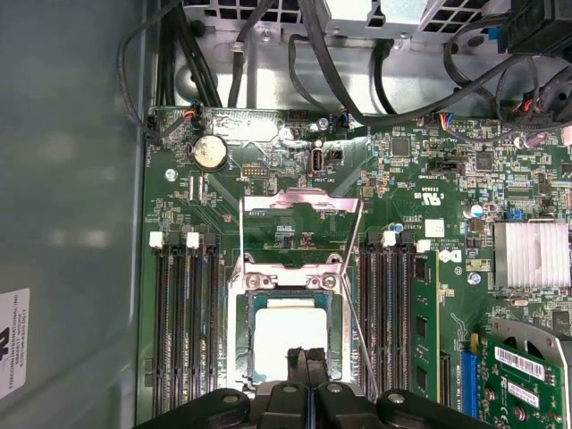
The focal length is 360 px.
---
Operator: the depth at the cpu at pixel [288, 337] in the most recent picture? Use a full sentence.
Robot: Looking through the camera, the cpu at pixel [288, 337] in the most recent picture is about 8 inches away.
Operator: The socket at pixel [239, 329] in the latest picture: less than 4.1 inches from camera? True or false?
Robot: false
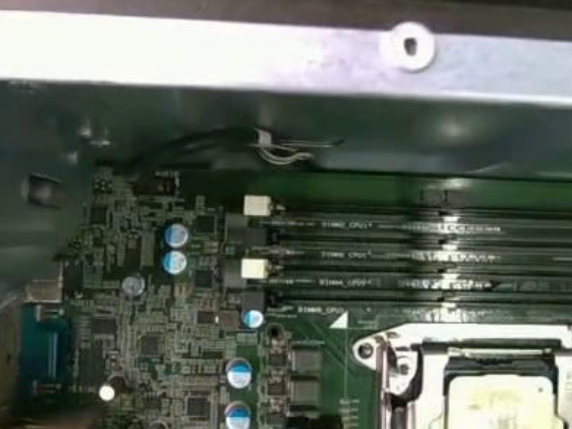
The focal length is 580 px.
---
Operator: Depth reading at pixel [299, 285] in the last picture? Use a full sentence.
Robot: The z-distance from the camera to pixel [299, 285] in the last picture is 8 inches.
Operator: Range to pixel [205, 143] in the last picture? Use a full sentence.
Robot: Relative to the camera, pixel [205, 143] in the last picture sits at a depth of 6 inches.
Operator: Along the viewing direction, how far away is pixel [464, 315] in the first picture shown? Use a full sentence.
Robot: Pixel [464, 315] in the first picture shown lies at roughly 9 inches from the camera.
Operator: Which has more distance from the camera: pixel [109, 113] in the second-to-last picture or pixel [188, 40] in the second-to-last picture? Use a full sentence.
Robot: Depth comparison of pixel [188, 40] in the second-to-last picture and pixel [109, 113] in the second-to-last picture: the farther is pixel [188, 40] in the second-to-last picture.
